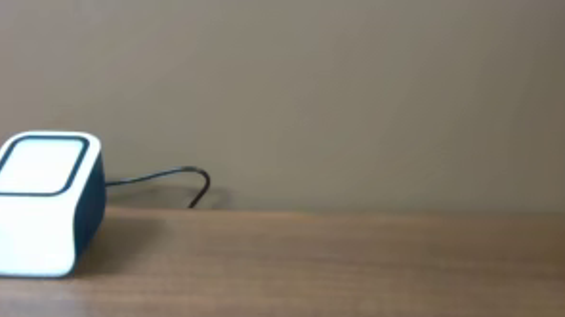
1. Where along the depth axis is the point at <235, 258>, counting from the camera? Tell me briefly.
Depth: 53.5cm.
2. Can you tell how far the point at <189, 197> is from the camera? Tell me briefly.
Depth: 64.7cm.
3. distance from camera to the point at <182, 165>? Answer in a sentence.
It's 63.7cm away.
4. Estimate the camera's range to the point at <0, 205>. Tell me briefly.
Approximately 49.6cm.
